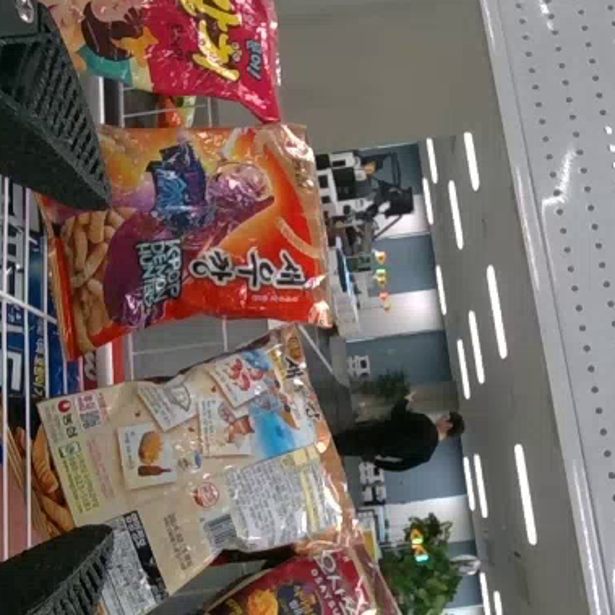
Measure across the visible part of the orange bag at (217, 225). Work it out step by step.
Physical size: about 19.9 cm
Edges: (51, 246), (320, 213)
Size in the image = sqrt((320 - 51)^2 + (246 - 213)^2) = 271 px
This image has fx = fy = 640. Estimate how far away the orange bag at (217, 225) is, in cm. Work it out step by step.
Distance = focal length * physical size / size in the image = 640 * 19.9 / 271 = 47.0 cm
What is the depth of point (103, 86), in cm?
55.5
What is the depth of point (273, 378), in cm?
45.3
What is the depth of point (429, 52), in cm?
208.0
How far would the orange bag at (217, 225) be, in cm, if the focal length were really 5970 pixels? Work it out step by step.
Distance = focal length * physical size / size in the image = 5970 * 19.9 / 271 = 438.4 cm
